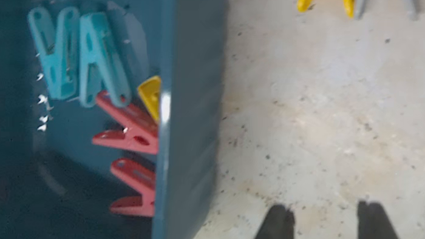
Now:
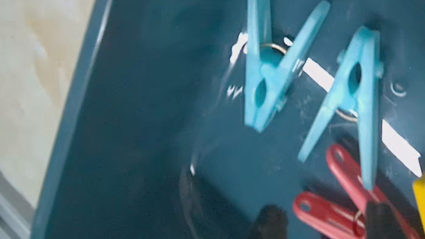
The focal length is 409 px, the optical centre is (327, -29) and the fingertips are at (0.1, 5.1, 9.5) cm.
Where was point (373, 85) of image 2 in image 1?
[100, 43]
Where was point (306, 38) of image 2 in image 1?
[63, 31]
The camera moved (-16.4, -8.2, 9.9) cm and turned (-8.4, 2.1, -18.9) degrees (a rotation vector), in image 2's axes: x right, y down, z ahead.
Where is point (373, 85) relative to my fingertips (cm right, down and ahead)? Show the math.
In image 1: (100, 43)
Lens distortion: small
Without the rotation = (100, 43) rotated by (8.4, -2.1, 18.9) degrees = (79, -97)
Disparity in x = 79 - 373 = -294 px
Pixels from centre = 79 - 327 = -248 px
Depth = (focal length * move right - pixels from centre * move ahead) / disparity = (409 * (-16.4) - (-248) * 9.9) / (-294) = (-6707.6 - (-2455.2)) / (-294) = -4252.4 / (-294) = 14.5 cm
Right of the camera ~ 1.6 cm
Down from the camera ~ 3.8 cm
Offset = (right, down, depth) - fingertips = (1.6, 3.8, 14.5) - (0.1, 5.1, 9.5) = (1.5, -1.3, 5.0) cm
Between the fingers? no
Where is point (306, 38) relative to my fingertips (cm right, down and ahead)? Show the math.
In image 1: (63, 31)
Lens distortion: small
Without the rotation = (63, 31) rotated by (8.4, -2.1, 18.9) degrees = (45, -121)
Disparity in x = 45 - 306 = -261 px
Pixels from centre = 45 - 327 = -282 px
Depth = (focal length * move right - pixels from centre * move ahead) / disparity = (409 * (-16.4) - (-282) * 9.9) / (-261) = (-6707.6 - (-2791.8)) / (-261) = -3915.8 / (-261) = 15.0 cm
Right of the camera ~ -0.8 cm
Down from the camera ~ 2.3 cm
Offset = (right, down, depth) - fingertips = (-0.8, 2.3, 15.0) - (0.1, 5.1, 9.5) = (-0.9, -2.8, 5.5) cm
Between the fingers? no
